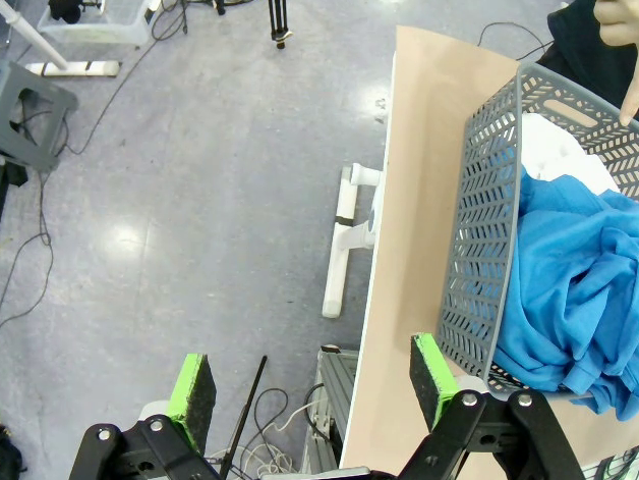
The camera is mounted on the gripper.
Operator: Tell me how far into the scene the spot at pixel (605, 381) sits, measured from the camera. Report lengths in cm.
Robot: It's about 24.7cm away.
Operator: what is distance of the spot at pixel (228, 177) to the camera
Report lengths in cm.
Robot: I'd estimate 124.1cm.
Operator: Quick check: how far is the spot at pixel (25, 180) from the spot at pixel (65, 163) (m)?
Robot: Estimated: 0.222m.
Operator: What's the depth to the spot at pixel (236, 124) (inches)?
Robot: Maybe 49.1in.
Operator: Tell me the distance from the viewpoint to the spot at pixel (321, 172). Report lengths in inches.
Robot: 50.0in from the camera.
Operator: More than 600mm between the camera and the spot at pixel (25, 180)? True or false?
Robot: true
